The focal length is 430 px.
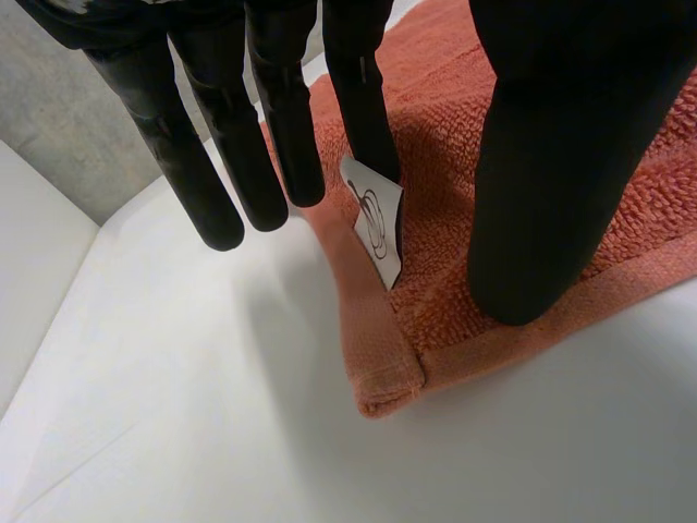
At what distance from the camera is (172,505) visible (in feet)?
0.417

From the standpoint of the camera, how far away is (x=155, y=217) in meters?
0.452

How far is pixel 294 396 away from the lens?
0.434 feet

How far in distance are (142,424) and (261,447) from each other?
0.076 meters

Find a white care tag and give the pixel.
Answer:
[373,223]

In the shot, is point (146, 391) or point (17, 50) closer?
point (146, 391)

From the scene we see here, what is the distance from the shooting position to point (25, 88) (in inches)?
21.53

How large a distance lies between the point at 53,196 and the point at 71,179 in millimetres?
51

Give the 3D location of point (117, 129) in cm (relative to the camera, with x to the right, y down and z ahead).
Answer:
(-32.7, -19.2, 59.8)

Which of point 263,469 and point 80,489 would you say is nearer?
point 263,469

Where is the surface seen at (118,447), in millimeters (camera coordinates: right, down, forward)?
(-92, 73, 169)

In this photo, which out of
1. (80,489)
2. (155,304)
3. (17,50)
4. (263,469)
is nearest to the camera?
(263,469)

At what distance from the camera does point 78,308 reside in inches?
14.39

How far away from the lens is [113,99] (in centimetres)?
58.2

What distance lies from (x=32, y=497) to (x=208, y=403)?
10.0 centimetres

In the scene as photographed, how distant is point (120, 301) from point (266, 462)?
245 millimetres

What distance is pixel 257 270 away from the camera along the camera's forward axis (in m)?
0.215

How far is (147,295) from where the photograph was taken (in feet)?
0.937
